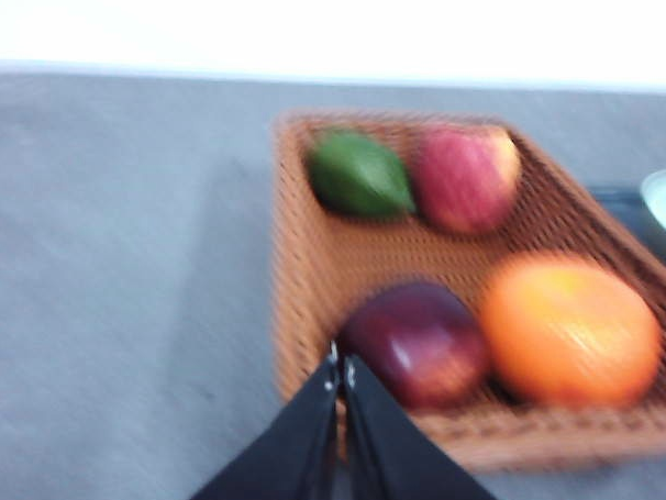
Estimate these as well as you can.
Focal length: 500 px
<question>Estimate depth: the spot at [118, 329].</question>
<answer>about 288 millimeters</answer>
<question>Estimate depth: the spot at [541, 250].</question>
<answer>about 328 millimeters</answer>
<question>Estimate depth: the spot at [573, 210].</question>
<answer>about 314 millimeters</answer>
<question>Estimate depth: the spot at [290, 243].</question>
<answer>about 252 millimeters</answer>
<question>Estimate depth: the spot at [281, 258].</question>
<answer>about 243 millimeters</answer>
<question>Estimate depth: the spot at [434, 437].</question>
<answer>about 162 millimeters</answer>
